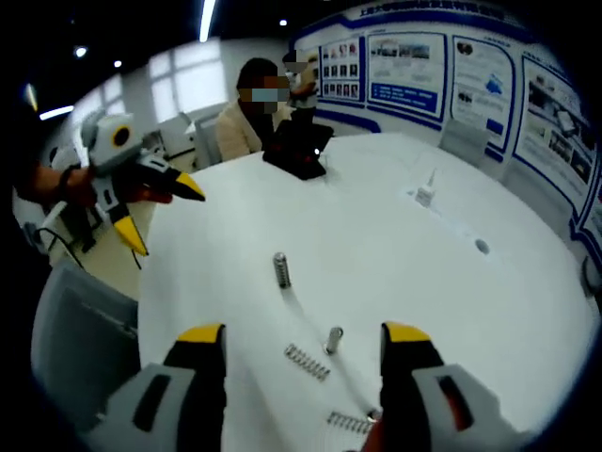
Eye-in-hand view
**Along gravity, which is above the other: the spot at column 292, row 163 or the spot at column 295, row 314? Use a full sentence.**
The one that's higher is the spot at column 292, row 163.

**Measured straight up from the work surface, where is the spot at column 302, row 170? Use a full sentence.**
The spot at column 302, row 170 is 0.018m above the work surface.

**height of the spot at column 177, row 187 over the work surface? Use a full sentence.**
Measured up from the work surface, the spot at column 177, row 187 is at 0.130m.

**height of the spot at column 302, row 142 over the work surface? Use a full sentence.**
Measured up from the work surface, the spot at column 302, row 142 is at 0.073m.

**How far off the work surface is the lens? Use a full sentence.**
The camera is 0.218m above the work surface.

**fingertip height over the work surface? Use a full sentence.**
The tool tip's height over the work surface is 0.088m.

